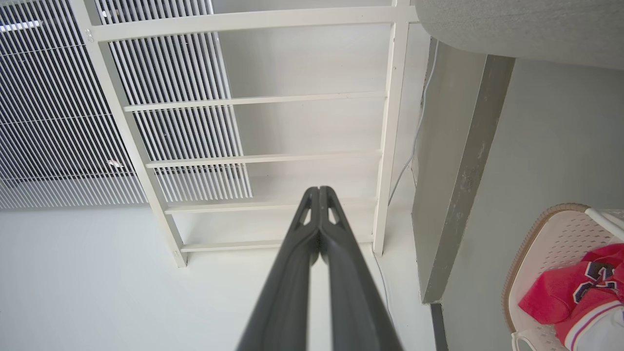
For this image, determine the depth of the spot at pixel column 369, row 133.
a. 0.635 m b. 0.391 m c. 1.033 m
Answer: c.
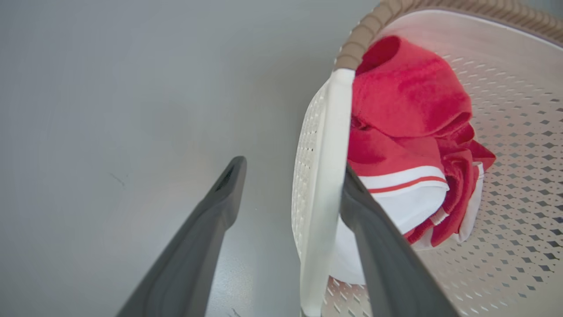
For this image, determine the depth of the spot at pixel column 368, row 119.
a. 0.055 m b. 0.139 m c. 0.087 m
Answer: b.
